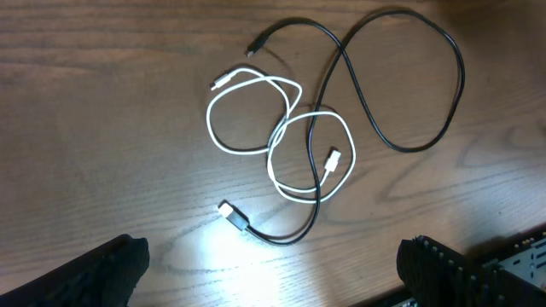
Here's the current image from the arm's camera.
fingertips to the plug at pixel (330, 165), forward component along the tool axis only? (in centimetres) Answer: Estimated 23.8 cm.
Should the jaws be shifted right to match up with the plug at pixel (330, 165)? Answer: yes
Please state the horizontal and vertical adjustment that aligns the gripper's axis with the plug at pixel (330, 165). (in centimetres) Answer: Shift 7.0 cm right and 9.5 cm down.
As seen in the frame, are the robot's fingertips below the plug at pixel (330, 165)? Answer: Yes.
